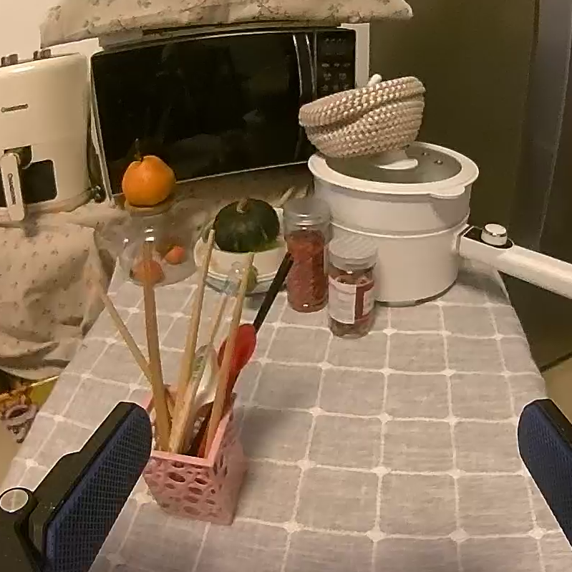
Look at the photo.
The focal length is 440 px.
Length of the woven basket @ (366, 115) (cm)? Roughly 16.3 cm at its longest.
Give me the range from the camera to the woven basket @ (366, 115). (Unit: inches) Estimated at 20.4 in.
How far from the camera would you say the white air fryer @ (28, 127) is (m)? The white air fryer @ (28, 127) sits about 0.580 m away.
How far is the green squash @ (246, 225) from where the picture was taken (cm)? The green squash @ (246, 225) sits about 61.4 cm away.
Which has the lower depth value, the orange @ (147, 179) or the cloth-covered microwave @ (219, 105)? Looks like the orange.
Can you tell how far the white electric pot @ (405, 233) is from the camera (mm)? Maybe 537 mm.
